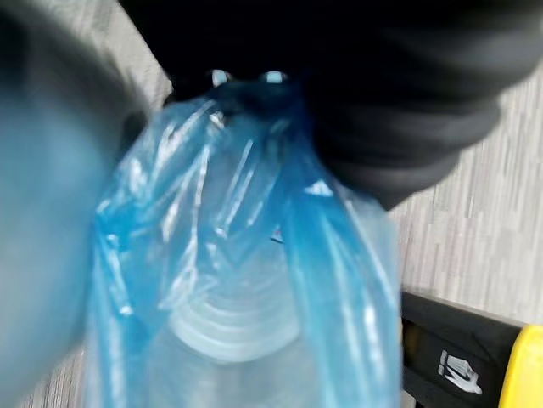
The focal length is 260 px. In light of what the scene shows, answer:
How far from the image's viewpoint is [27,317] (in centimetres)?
10.1

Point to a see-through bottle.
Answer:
(237,323)

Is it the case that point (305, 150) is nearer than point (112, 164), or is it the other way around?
point (305, 150)

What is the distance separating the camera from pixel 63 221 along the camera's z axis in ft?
0.37

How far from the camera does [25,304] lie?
3.92 inches

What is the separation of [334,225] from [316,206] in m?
0.01

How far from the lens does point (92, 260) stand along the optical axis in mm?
118

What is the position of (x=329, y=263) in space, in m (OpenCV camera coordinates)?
(0.017, 0.018, 0.090)

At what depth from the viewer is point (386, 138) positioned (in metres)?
0.07

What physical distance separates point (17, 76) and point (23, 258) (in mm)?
79

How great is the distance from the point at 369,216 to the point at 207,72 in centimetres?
7.6

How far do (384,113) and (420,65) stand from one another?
0.01 m

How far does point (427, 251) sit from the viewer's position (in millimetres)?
1043

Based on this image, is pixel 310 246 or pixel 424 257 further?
pixel 424 257

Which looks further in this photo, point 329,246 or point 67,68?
point 67,68

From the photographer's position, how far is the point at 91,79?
0.514ft

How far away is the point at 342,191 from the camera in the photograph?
0.268ft

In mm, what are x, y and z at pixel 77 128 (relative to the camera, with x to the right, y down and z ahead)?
(-97, -40, 124)
